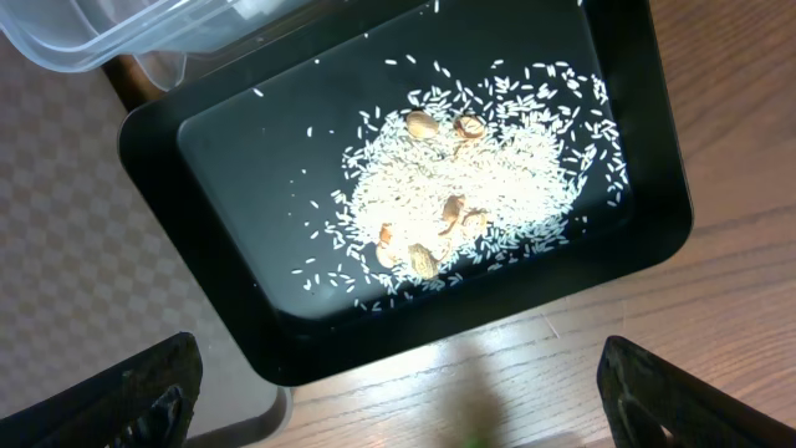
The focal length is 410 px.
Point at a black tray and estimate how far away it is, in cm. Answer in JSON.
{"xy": [217, 148], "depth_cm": 24.8}
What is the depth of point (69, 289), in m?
0.284
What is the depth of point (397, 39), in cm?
22.4
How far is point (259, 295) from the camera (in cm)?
27.8
